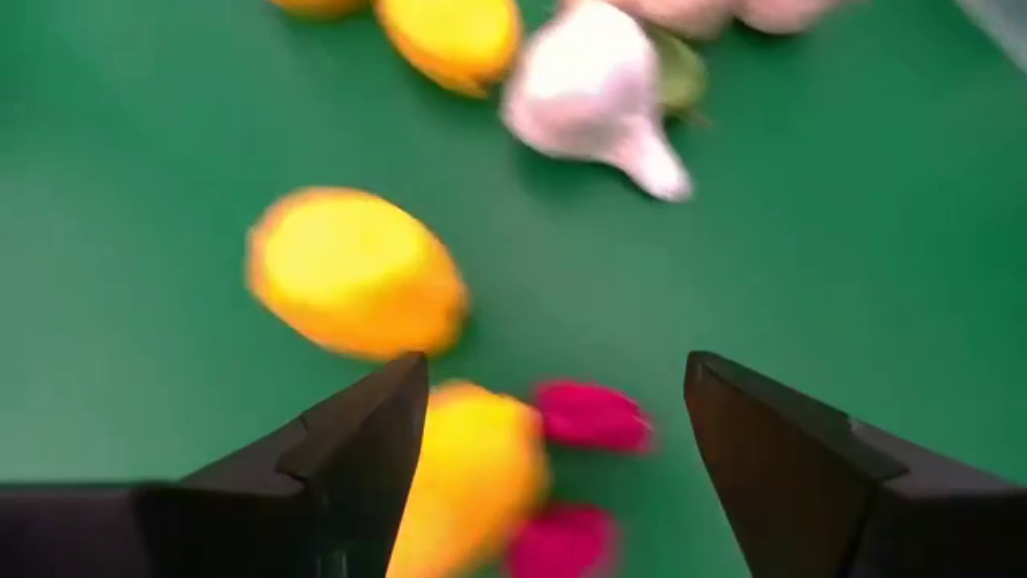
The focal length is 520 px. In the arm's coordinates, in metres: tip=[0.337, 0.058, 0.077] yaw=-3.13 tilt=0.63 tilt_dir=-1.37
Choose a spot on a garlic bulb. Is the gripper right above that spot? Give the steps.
Garlic bulb: at (583, 114)
Going straight down, the gripper lands at: (570, 398)
Error right in the image ≈ 0.008 m
Error up in the image ≈ 0.092 m
Image right, in the arm's axes = (cos(yaw), sin(yaw)) = (cos(-3.13), sin(-3.13)) = (-1.000, -0.012)
Image up, in the arm's axes = (-sin(yaw), cos(yaw)) = (0.012, -1.000)
Move = error right * image right + error up * image up = 0.008 * (-1.000, -0.012) + 0.092 * (0.012, -1.000) = (-0.007, -0.092) m
New position = tip + move = (0.337, 0.058) + (-0.007, -0.092) = (0.330, -0.034) m
Length of the move = sqrt((-0.007)^2 + (-0.092)^2) = 0.092 m
Lined up (within 0.02 m)? 0.092 >= 0.02, so no
